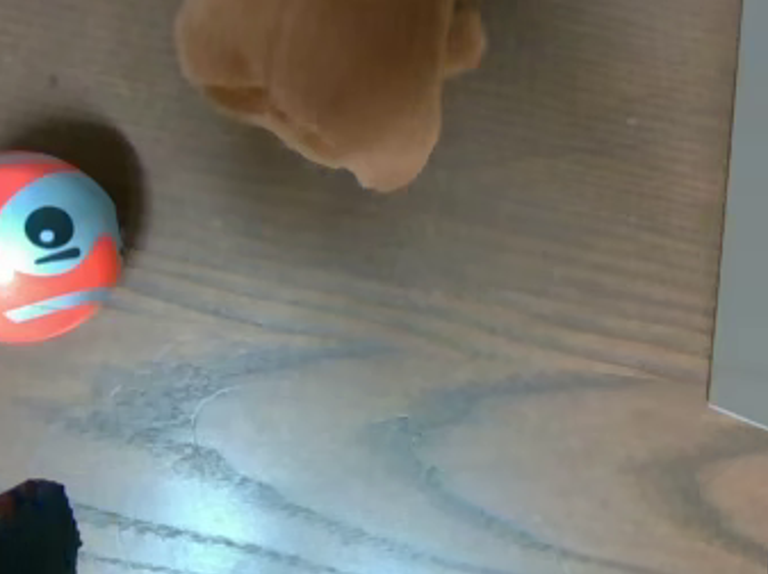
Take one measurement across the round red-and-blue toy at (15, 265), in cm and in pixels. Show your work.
Actual size ≈ 5.7 cm
Opposite edges: (15, 153), (15, 342)
Apparent size = 342 − 153 = 189 px
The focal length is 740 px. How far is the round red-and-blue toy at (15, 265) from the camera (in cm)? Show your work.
Depth = focal length × actual size ÷ apparent size = 740 × 5.7 ÷ 189 = 22.3 cm
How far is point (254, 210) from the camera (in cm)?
27.1
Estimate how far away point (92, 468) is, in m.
0.27
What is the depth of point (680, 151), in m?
0.29
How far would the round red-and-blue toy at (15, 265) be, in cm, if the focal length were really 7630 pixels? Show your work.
Depth = focal length × actual size ÷ apparent size = 7630 × 5.7 ÷ 189 = 230.1 cm
